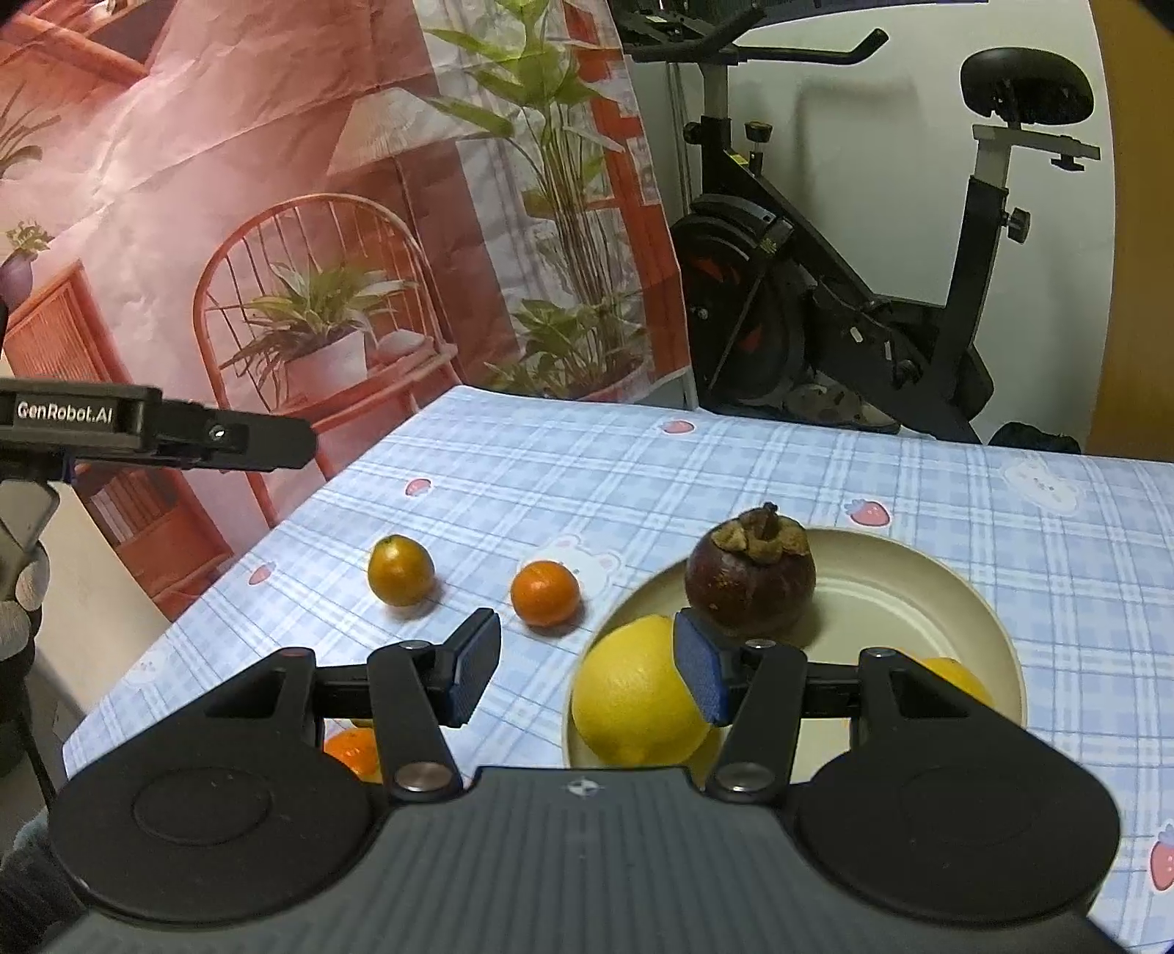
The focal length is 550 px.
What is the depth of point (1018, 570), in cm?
22.5
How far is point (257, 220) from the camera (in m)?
0.65
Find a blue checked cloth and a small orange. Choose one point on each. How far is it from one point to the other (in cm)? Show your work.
Blue checked cloth: pixel (499, 481), depth ≈ 42.6 cm
Small orange: pixel (544, 591), depth ≈ 27.9 cm
Difference in the image plane ≈ 7.3 cm
Depth difference = 42.6 − 27.9 = 14.7 cm
Straight-line distance = √(difference in the image plane² + depth difference²) = √(7.3² + 14.7²) = 16.4 cm
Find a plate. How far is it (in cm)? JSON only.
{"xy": [878, 591], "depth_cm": 23.5}
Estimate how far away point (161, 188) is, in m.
0.54
